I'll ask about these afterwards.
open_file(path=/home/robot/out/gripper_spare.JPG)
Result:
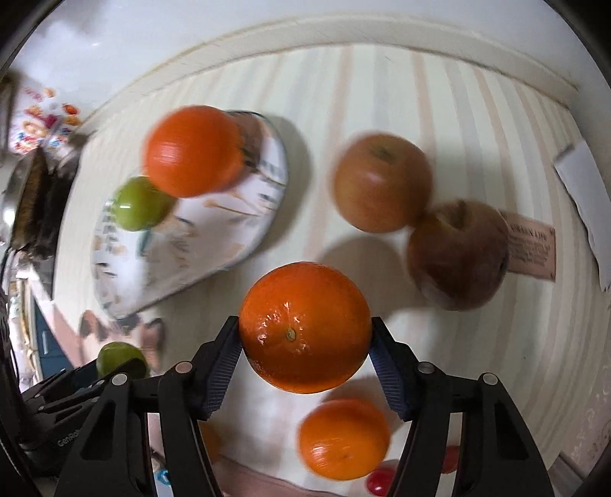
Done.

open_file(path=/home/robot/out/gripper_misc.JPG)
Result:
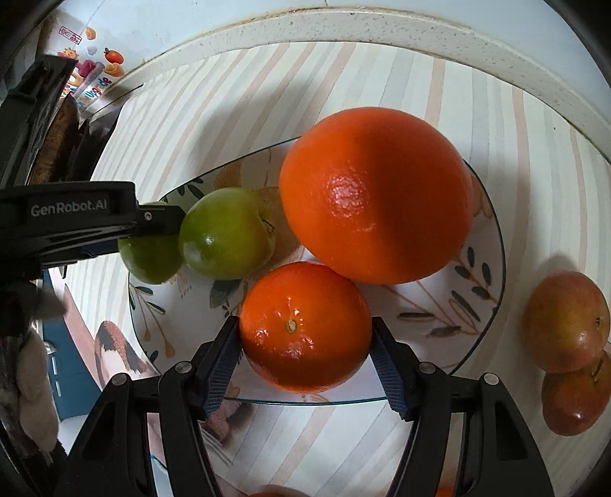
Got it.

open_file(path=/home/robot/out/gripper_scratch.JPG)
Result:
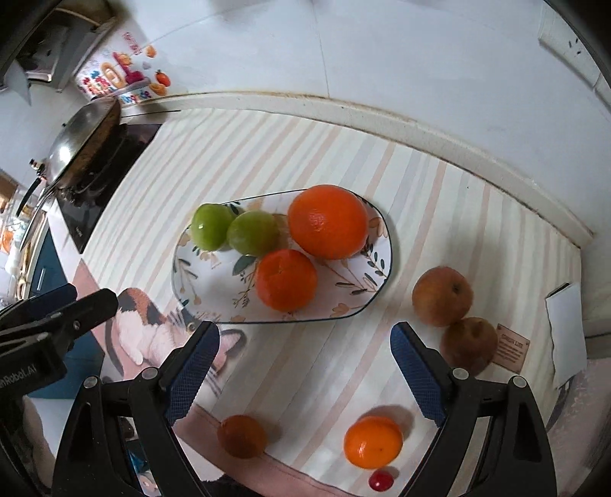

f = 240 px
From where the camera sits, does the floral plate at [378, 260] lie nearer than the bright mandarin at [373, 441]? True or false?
false

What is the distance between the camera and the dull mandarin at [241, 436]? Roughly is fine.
roughly 19 centimeters

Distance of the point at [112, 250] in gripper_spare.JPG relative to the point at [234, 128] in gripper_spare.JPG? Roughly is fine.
roughly 23 centimeters

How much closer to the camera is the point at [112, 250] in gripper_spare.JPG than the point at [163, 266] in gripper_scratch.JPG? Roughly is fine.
10 centimeters

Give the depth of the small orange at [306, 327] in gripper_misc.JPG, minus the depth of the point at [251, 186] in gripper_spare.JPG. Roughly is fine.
-9 centimeters

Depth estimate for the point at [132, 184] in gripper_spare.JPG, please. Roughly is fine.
roughly 17 centimeters

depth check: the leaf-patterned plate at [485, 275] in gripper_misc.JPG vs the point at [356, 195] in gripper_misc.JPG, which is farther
the leaf-patterned plate at [485, 275] in gripper_misc.JPG

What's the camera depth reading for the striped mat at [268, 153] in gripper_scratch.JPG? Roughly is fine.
roughly 36 centimeters

